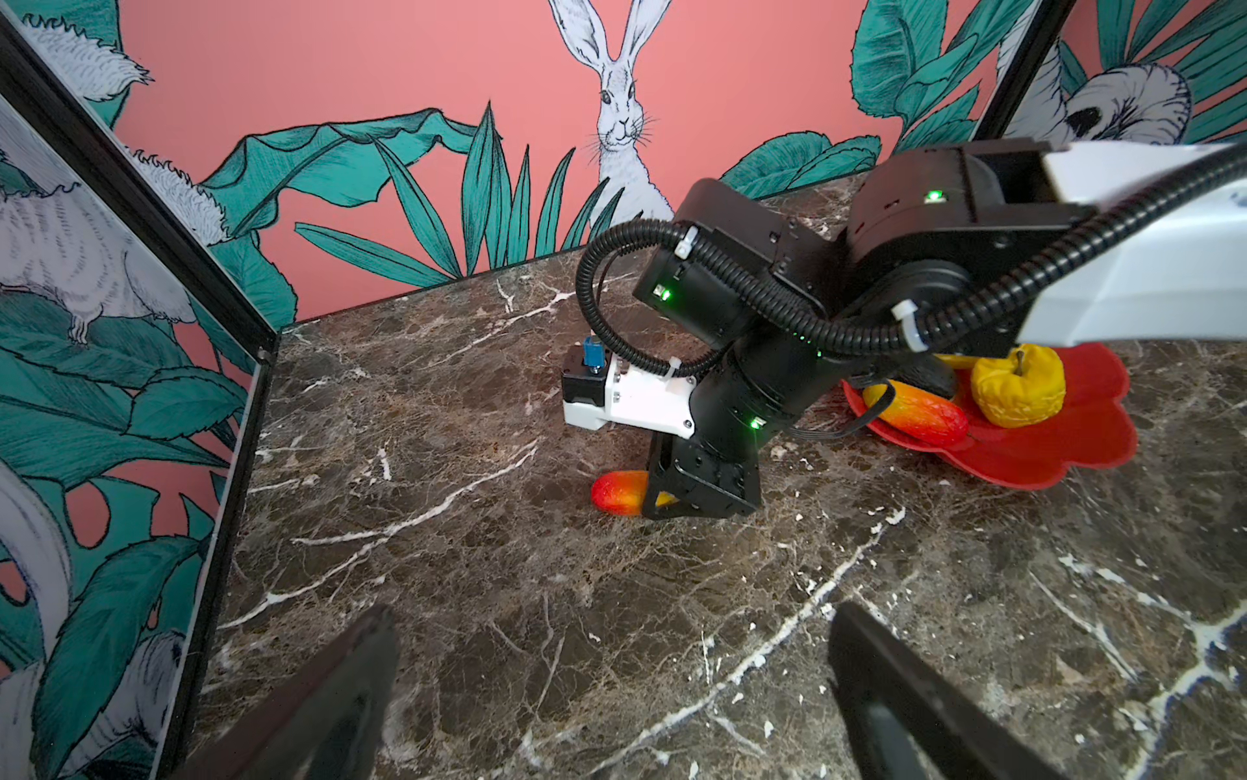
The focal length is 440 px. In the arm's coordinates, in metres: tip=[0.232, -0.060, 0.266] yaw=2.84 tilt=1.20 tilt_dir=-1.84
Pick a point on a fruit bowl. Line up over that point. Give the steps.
Fruit bowl: pixel (1023, 459)
Where the gripper would land: (641, 741)
Gap right in the image ≈ 0.326 m
Gap up in the image ≈ 0.165 m
Image right, in the arm's axes = (cos(yaw), sin(yaw)) = (cos(2.84), sin(2.84)) = (-0.955, 0.297)
Image up, in the arm's axes = (-sin(yaw), cos(yaw)) = (-0.297, -0.955)
Move = gap right * image right + gap up * image up = 0.326 * (-0.955, 0.297) + 0.165 * (-0.297, -0.955) = (-0.360, -0.061) m
Target = tip + move = (0.232, -0.060) + (-0.360, -0.061) = (-0.128, -0.121) m
Length of the move = sqrt((-0.360)^2 + (-0.061)^2) = 0.365 m
Lined up to begin with (within 0.02 m)? 0.365 >= 0.02, so no
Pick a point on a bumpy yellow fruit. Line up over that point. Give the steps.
Bumpy yellow fruit: pixel (1020, 383)
Where the gripper would land: (641, 741)
Gap right in the image ≈ 0.330 m
Gap up in the image ≈ 0.212 m
Image right, in the arm's axes = (cos(yaw), sin(yaw)) = (cos(2.84), sin(2.84)) = (-0.955, 0.297)
Image up, in the arm's axes = (-sin(yaw), cos(yaw)) = (-0.297, -0.955)
Move = gap right * image right + gap up * image up = 0.330 * (-0.955, 0.297) + 0.212 * (-0.297, -0.955) = (-0.378, -0.104) m
Target = tip + move = (0.232, -0.060) + (-0.378, -0.104) = (-0.146, -0.164) m
Length of the move = sqrt((-0.378)^2 + (-0.104)^2) = 0.392 m
Lined up to begin with (within 0.02 m)? 0.392 >= 0.02, so no
